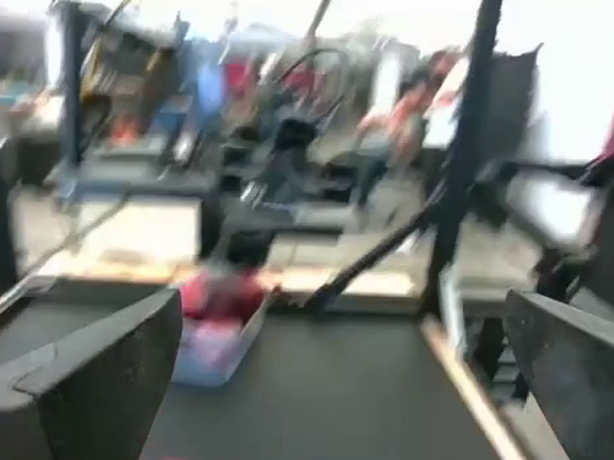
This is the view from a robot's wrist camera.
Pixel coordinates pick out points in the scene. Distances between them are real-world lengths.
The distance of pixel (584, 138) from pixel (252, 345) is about 3.201m.
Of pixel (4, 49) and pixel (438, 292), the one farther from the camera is pixel (4, 49).
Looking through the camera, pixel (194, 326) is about 0.574m away.
